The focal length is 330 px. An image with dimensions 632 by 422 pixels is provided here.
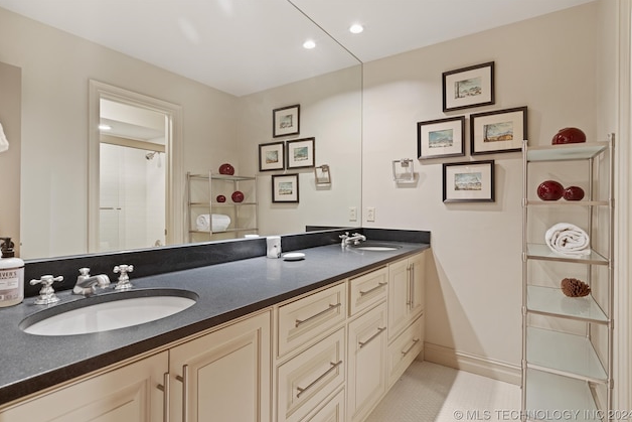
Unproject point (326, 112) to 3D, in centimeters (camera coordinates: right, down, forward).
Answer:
(8, -77, 255)

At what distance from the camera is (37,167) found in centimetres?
110

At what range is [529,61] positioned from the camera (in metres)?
2.08

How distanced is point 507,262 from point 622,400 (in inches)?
36.4

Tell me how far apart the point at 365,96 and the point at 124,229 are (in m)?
2.11

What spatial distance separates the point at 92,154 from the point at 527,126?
237cm

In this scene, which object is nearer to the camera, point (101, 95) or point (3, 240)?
point (3, 240)

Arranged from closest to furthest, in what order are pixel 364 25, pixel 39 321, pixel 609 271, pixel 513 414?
pixel 39 321 < pixel 609 271 < pixel 513 414 < pixel 364 25

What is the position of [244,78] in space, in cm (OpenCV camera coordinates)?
(-43, -79, 194)

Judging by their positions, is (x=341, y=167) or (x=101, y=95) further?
(x=341, y=167)

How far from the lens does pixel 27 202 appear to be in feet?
3.55

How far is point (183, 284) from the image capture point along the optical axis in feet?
4.04

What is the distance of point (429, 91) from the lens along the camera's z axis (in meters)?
2.42

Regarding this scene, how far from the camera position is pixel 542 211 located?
2020mm

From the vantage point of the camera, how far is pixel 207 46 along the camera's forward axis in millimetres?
1698

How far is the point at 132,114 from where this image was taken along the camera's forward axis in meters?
1.35

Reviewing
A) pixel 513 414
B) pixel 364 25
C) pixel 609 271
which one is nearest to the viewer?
pixel 609 271

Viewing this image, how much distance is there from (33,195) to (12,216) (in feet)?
0.28

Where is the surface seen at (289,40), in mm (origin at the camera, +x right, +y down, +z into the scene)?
(-180, -1145, 2194)

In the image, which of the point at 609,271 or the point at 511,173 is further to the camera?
the point at 511,173

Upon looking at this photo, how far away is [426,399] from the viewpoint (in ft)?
6.50

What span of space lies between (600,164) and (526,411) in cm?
137

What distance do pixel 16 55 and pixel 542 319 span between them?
2.87 meters
